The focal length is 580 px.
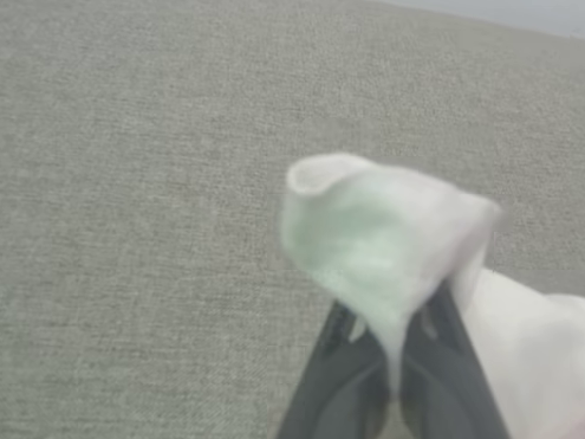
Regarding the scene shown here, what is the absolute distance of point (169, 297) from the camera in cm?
18.2

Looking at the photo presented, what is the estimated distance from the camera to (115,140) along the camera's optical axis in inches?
9.14

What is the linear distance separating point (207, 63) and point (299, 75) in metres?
0.042

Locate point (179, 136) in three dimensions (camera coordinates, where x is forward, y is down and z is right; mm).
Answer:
(236, -32, -42)

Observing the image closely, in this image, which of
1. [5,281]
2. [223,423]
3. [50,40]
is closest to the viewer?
[223,423]

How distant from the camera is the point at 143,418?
15.6 cm

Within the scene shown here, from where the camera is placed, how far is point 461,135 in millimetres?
255

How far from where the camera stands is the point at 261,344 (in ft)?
0.566

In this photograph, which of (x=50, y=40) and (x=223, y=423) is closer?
(x=223, y=423)

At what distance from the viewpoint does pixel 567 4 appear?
531mm

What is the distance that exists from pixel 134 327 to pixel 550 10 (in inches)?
20.68

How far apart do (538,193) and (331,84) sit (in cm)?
11.0

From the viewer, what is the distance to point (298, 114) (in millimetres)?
255

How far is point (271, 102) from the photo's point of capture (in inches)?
10.25

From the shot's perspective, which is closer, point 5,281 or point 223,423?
point 223,423

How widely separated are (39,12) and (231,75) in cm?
10.2

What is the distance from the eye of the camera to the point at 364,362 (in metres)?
0.078

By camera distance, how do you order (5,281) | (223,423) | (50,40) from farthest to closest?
1. (50,40)
2. (5,281)
3. (223,423)

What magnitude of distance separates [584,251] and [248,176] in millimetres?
131

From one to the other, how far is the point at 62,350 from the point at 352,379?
116 millimetres

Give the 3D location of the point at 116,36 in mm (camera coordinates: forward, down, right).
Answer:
(293, -86, -81)

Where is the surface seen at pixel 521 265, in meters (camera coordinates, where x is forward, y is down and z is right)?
(0.200, 0.017, 0.082)
